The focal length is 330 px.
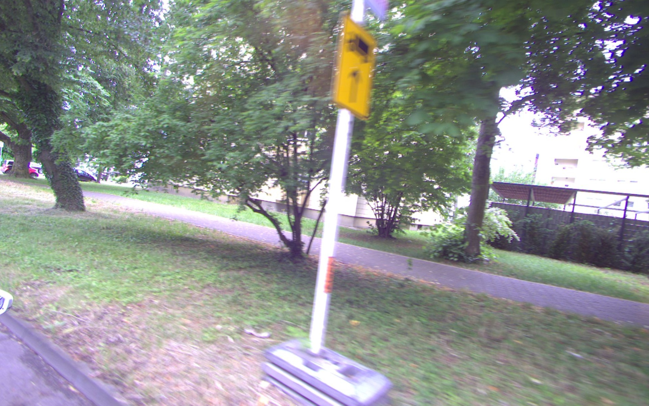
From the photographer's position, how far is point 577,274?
10.0 meters

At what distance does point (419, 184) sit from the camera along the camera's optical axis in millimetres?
4467

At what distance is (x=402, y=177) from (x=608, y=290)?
704cm

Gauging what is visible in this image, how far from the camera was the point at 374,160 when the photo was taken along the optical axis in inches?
232

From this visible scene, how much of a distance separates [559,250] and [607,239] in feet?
5.23

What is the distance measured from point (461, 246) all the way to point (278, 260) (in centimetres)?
588

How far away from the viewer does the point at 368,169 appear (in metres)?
5.75

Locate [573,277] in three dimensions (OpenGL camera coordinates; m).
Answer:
(6.97, -1.77, -9.40)

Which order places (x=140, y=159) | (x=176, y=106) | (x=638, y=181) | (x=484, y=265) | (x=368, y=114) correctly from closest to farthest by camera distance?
(x=368, y=114) < (x=176, y=106) < (x=140, y=159) < (x=484, y=265) < (x=638, y=181)

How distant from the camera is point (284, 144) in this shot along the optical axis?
356 centimetres

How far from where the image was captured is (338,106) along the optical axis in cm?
222

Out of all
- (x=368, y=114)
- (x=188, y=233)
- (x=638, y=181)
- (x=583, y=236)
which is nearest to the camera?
(x=368, y=114)

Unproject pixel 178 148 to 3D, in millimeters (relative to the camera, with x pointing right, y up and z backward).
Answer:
(-2405, 992, -5427)

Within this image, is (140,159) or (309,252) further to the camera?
(309,252)

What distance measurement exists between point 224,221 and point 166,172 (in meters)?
6.97

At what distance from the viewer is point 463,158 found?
4.54 metres

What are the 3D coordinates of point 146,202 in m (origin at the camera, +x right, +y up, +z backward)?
(-9.13, 0.46, -16.96)

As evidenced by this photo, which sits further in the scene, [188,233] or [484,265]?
[484,265]

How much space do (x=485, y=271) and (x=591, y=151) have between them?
145 inches

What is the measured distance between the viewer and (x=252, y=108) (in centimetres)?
346

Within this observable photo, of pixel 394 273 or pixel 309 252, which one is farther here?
pixel 309 252

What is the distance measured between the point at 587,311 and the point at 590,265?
9.34 meters

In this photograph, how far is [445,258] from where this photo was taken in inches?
396
